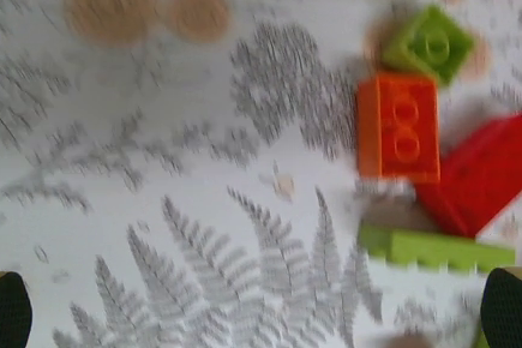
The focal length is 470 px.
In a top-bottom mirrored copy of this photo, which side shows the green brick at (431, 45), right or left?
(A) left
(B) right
(B)

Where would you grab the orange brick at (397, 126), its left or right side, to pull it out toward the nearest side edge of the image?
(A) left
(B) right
(B)

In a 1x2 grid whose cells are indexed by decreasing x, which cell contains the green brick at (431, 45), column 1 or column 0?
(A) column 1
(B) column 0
(B)

